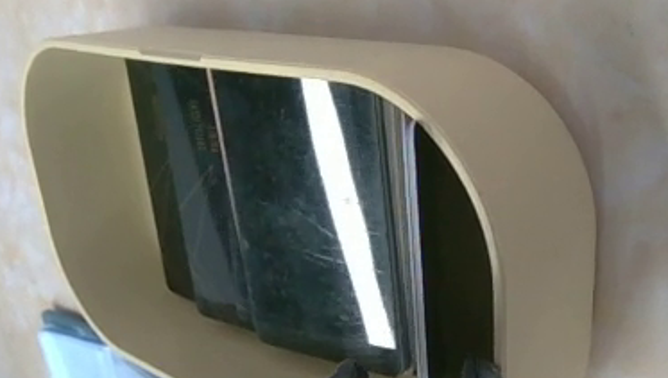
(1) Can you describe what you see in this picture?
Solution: A beige container with rounded corners holds several dark, glossy flat items that overlap, on a pale mottled surface, with part of a light bluish item at the lower left.
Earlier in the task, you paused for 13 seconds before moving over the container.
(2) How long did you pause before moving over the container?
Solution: I paused for 13 seconds.
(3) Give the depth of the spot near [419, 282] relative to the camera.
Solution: I'd estimate 16.2 centimetres.
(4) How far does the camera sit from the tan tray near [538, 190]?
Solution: The tan tray near [538, 190] sits about 14.6 centimetres away.
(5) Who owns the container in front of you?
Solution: I can't tell from a photo.
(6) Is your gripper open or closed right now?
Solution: My gripper looks open, with a gap between its two dark fingertips.
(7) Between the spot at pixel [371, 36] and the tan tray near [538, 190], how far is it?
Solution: Close to 7.4 centimetres.
